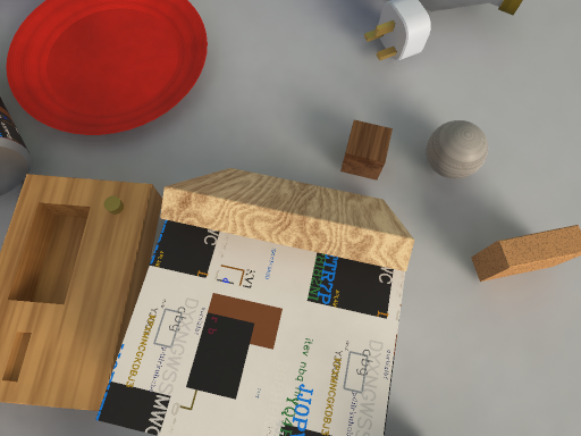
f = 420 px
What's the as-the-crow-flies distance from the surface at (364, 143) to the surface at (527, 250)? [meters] 0.13 meters.
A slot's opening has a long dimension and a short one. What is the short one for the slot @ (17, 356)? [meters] 0.01 meters.
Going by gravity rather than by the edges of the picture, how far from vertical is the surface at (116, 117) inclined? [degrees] 69 degrees.
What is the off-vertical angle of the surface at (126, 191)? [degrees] 90 degrees.
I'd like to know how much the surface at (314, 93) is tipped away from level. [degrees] 0 degrees.
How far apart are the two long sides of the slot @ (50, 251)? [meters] 0.04 meters.
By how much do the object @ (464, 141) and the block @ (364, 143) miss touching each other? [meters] 0.03 meters.
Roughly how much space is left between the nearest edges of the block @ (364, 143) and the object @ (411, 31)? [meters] 0.08 meters.
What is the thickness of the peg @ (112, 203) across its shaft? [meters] 0.01 meters.
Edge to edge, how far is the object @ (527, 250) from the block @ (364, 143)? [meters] 0.09 meters.
